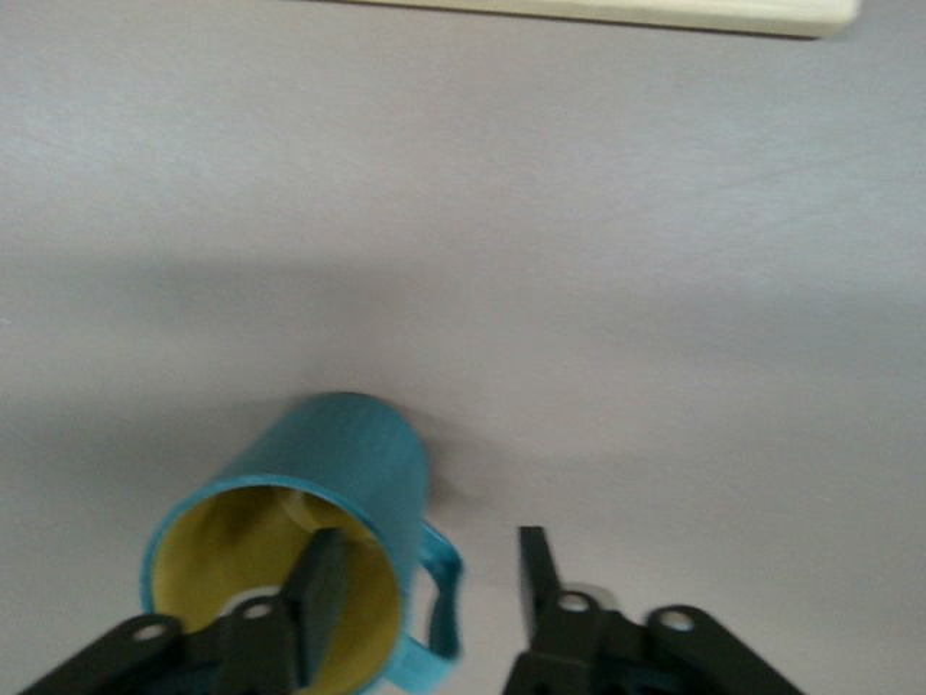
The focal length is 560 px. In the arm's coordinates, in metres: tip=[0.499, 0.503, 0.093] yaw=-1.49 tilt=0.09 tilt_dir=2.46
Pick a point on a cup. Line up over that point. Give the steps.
Cup: pixel (342, 464)
Going straight down, the gripper lands at: (452, 450)
Gap right in the image ~ -0.030 m
Gap up in the image ~ 0.021 m (measured in the arm's xy plane; from this camera angle, the point appears below the landing spot)
Image right, in the arm's axes = (cos(yaw), sin(yaw)) = (cos(-1.49), sin(-1.49)) = (0.081, -0.997)
Image up, in the arm's axes = (-sin(yaw), cos(yaw)) = (0.997, 0.081)
Move = gap right * image right + gap up * image up = -0.030 * (0.081, -0.997) + 0.021 * (0.997, 0.081) = (0.019, 0.032) m
Goal = tip + move = (0.499, 0.503) + (0.019, 0.032) = (0.518, 0.535) m
Distance to move = sqrt(0.019**2 + 0.032**2) = 0.037 m
Lined up to begin with (within 0.02 m)? 0.037 >= 0.02, so no
